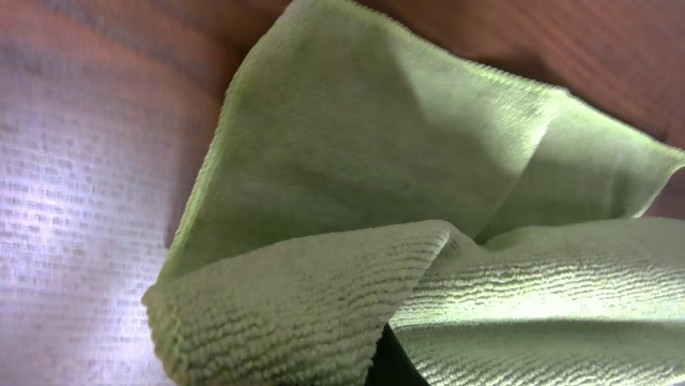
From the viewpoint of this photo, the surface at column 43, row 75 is 0.104 metres away.
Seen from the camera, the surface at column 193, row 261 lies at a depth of 0.140 metres.
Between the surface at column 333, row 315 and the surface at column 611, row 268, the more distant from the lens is the surface at column 611, row 268.
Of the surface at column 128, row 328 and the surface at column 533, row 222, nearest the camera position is the surface at column 128, row 328.
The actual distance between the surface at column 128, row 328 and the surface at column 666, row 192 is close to 0.359 metres.
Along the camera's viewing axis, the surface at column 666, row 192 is 0.262 metres out.
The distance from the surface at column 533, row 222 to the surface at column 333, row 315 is 0.181 metres.
